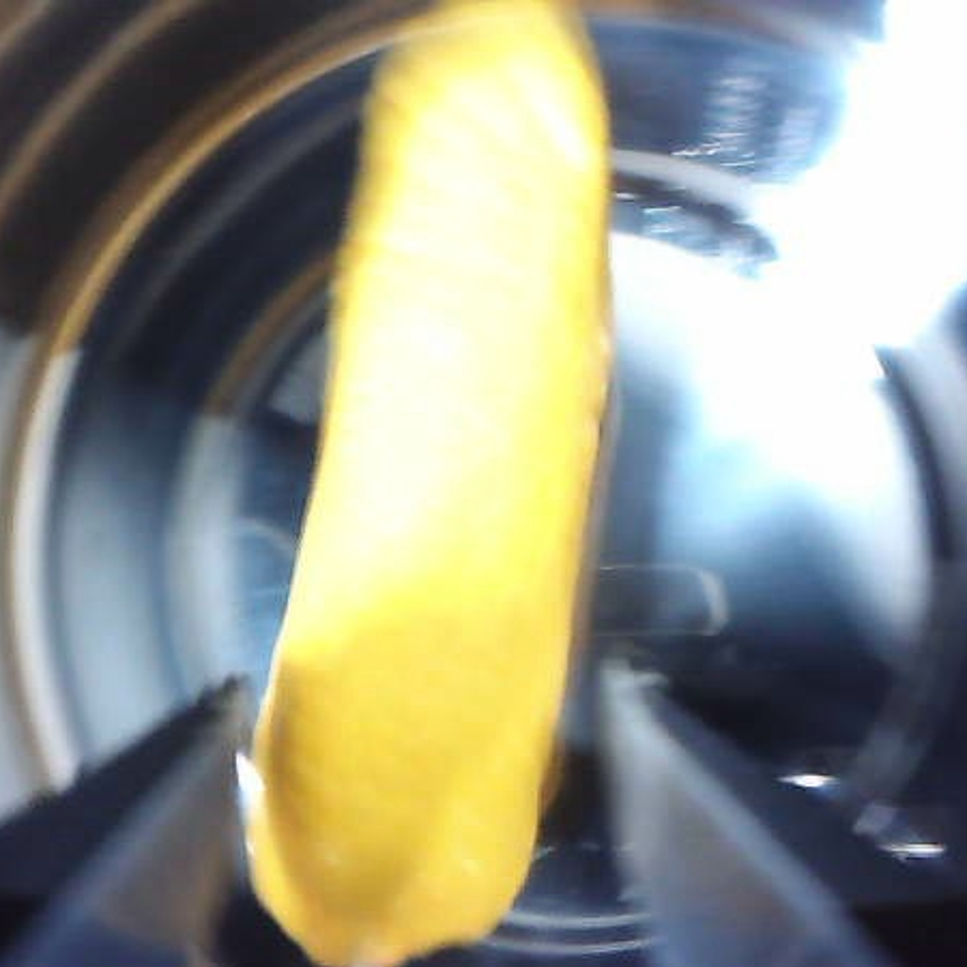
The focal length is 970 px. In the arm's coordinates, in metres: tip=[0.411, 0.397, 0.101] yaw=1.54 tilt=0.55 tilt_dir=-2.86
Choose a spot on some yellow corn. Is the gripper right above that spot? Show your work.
Yellow corn: pixel (439, 495)
Spot straight below the gripper: (444, 699)
Gap right in the image ≈ 0.001 m
Gap up in the image ≈ 0.026 m
Image right, in the arm's axes = (cos(yaw), sin(yaw)) = (cos(1.54), sin(1.54)) = (0.031, 1.000)
Image up, in the arm's axes = (-sin(yaw), cos(yaw)) = (-1.000, 0.031)
Move = gap right * image right + gap up * image up = 0.001 * (0.031, 1.000) + 0.026 * (-1.000, 0.031) = (-0.026, 0.002) m
Target = tip + move = (0.411, 0.397) + (-0.026, 0.002) = (0.385, 0.399) m
Length of the move = sqrt((-0.026)^2 + 0.002^2) = 0.026 m
Lined up (within 0.02 m)? 0.026 >= 0.02, so no
